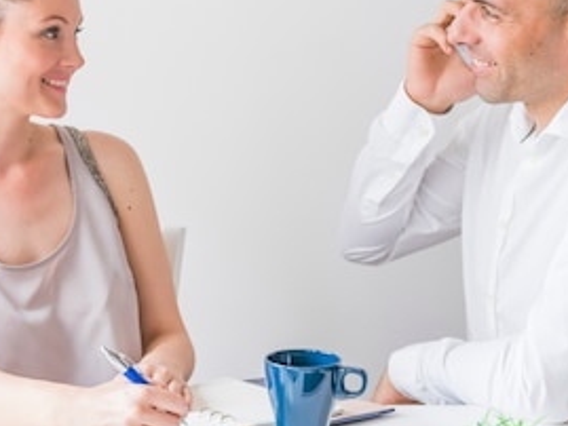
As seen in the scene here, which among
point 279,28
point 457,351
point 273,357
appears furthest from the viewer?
point 279,28

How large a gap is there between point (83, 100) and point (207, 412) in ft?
2.96

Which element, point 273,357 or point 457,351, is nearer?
point 273,357

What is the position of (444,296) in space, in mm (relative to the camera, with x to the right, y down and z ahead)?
(269, 140, 2550)

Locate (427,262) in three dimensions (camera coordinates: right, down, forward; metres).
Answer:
(0.24, 0.08, 2.54)

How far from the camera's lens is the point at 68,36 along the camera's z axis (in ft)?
6.43

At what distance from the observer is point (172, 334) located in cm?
202

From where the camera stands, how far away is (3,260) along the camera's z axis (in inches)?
75.1

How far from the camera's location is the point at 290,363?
157 centimetres

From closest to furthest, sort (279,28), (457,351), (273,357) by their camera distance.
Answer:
(273,357) → (457,351) → (279,28)

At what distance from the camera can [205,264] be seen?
2477 millimetres

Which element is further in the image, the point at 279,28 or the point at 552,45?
the point at 279,28

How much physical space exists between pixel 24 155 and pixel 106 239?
157mm

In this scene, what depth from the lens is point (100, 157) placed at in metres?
2.07

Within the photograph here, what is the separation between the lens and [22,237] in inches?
76.2

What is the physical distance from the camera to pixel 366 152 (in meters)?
2.30

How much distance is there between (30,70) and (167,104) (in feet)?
1.73

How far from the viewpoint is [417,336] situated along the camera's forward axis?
2543 mm

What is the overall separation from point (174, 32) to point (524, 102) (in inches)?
23.8

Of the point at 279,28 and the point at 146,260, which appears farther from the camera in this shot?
the point at 279,28

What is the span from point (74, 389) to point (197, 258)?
92 cm

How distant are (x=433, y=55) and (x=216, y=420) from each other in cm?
83

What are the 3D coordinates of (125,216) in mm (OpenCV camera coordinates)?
(-215, 4, 2051)
